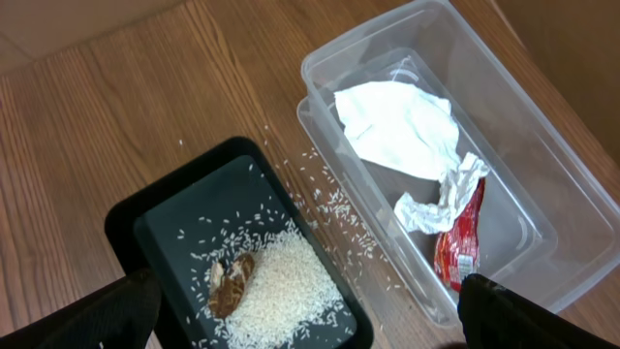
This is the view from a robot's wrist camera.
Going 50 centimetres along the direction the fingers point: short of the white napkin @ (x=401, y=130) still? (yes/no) no
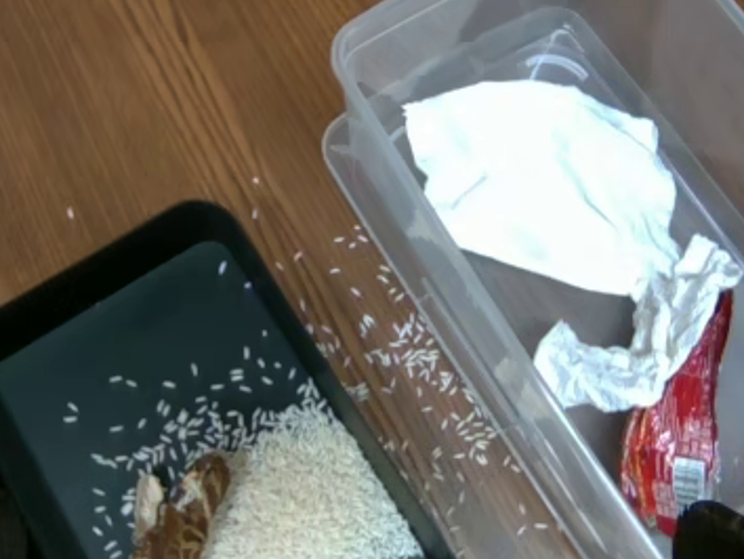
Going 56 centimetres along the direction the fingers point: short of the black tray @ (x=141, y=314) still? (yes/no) no
